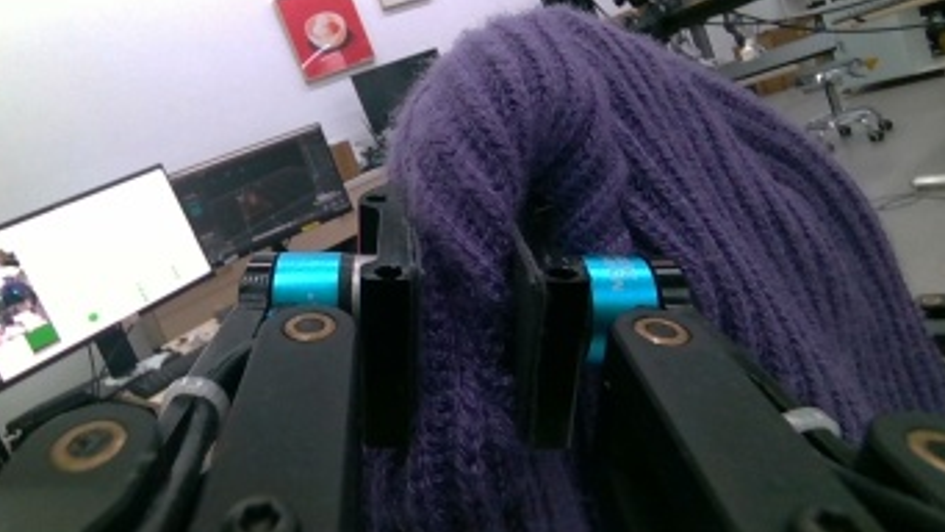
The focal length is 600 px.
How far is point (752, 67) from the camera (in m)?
1.89
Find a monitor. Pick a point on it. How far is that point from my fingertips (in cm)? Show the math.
Where the fingertips would meet: pixel (442, 247), depth ≈ 11.4 cm
Monitor: pixel (42, 284), depth ≈ 149.6 cm
Ahead = object depth − fingertip depth = 149.6 − 11.4 = 138.2 cm
Right of the fingertips ≈ -88.1 cm
Down from the fingertips ≈ 18.4 cm
Straight-line distance = √(ahead² + right² + down²) = √(138.2² + (-88.1)² + 18.4²) = 164.9 cm
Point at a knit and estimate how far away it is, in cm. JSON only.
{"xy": [555, 112], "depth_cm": 9.3}
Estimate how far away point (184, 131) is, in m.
3.04
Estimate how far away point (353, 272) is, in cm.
8.7
